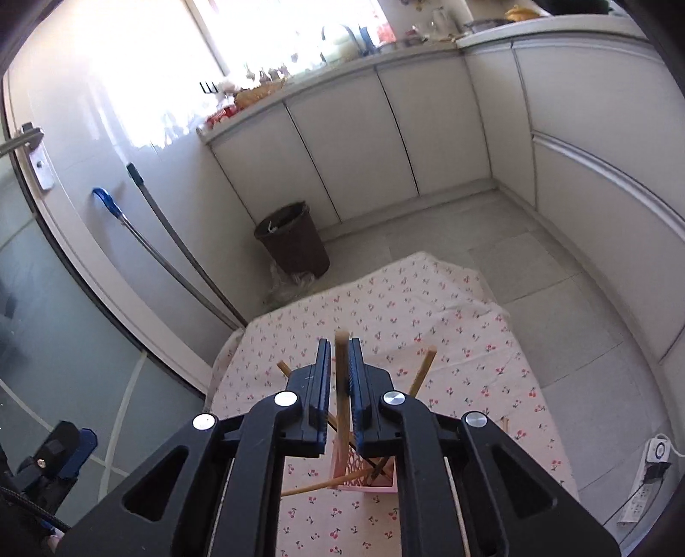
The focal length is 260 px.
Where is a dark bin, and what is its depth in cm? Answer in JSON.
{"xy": [293, 242], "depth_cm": 101.3}
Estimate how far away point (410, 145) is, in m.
1.008
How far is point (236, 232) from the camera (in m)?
1.082
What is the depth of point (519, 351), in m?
0.336
